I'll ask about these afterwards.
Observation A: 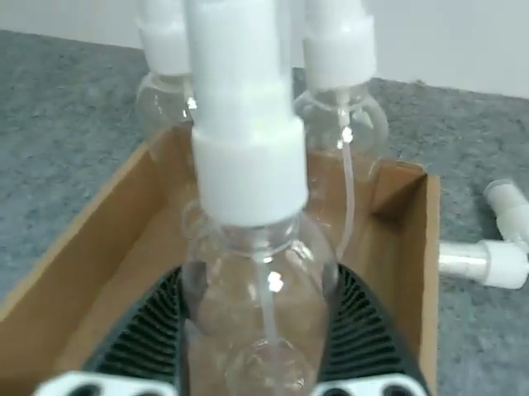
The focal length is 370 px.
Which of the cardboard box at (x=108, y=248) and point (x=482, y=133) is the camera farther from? point (x=482, y=133)
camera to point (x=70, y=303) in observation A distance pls about 7 in
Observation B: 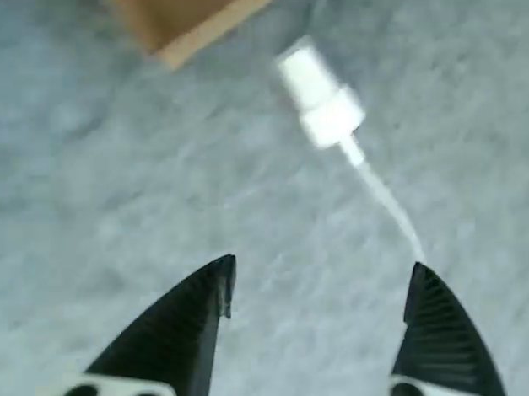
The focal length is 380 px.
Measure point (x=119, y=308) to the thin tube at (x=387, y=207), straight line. about 6 in
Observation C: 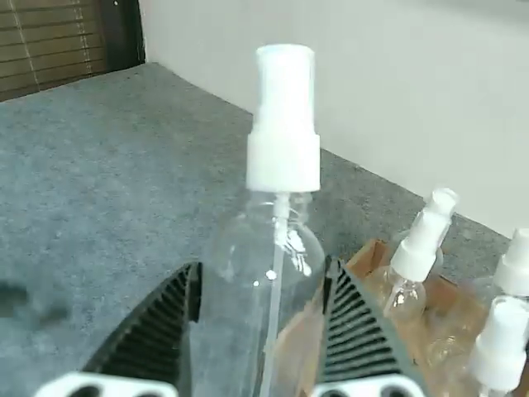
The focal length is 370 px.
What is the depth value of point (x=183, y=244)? about 15 in
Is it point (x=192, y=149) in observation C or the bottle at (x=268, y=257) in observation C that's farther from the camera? point (x=192, y=149) in observation C
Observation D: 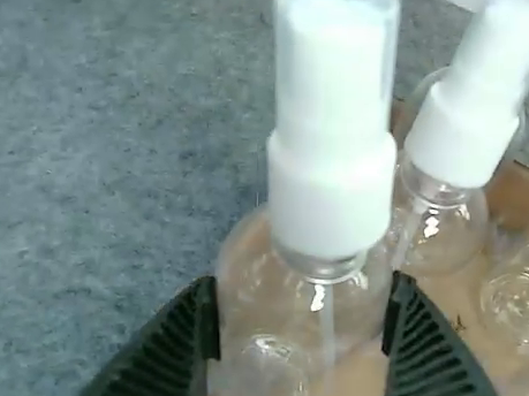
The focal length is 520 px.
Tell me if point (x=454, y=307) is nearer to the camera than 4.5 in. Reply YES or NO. NO
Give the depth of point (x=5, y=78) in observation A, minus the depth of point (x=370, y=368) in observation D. 5 in
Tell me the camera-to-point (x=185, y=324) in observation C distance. about 4 in
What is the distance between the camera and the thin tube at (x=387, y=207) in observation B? about 8 in
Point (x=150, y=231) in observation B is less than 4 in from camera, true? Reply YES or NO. NO
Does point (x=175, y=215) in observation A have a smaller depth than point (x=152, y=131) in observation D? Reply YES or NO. YES
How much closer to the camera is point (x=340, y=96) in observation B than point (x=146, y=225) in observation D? 3 in
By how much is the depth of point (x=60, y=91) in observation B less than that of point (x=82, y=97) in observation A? 6 in
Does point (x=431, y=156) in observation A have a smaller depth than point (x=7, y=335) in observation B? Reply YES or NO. NO
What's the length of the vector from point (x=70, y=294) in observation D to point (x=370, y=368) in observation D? about 5 in
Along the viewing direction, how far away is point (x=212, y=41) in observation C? about 23 in
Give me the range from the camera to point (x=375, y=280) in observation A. about 7 in
